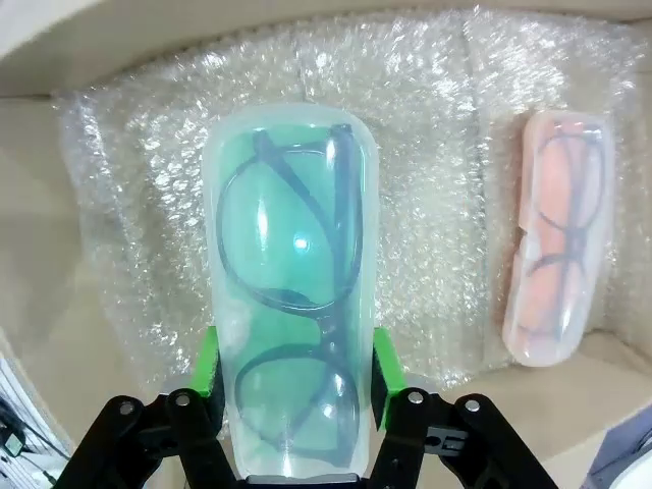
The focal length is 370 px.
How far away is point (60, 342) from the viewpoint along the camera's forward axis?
0.133 metres

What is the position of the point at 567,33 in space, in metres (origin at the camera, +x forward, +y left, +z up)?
(0.162, -0.147, 0.133)

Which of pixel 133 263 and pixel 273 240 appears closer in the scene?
pixel 273 240

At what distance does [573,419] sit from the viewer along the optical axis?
184 mm

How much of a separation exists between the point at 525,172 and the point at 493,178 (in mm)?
19

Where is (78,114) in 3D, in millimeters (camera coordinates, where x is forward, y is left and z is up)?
(157, 132, 73)

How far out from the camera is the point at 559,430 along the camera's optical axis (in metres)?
0.180

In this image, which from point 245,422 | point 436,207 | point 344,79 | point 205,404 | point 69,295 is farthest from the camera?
point 436,207

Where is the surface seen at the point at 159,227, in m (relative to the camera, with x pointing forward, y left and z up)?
(0.190, 0.092, 0.013)

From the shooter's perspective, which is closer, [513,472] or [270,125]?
[513,472]

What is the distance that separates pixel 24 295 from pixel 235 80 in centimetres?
14.1

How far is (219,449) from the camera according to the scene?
81mm

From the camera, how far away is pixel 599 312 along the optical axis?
0.751 ft

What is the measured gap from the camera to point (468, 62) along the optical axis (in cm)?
17.3

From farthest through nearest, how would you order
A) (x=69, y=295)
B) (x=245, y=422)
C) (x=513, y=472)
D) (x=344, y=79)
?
(x=344, y=79) → (x=69, y=295) → (x=245, y=422) → (x=513, y=472)

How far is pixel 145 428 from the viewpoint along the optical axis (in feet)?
0.280

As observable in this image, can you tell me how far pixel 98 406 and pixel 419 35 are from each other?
9.80 inches

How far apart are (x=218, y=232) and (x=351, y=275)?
4.6 cm

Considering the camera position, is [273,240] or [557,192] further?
[557,192]

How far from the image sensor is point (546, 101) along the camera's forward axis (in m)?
0.180

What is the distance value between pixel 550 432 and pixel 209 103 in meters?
0.274

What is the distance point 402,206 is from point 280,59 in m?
0.101

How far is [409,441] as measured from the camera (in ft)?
0.272
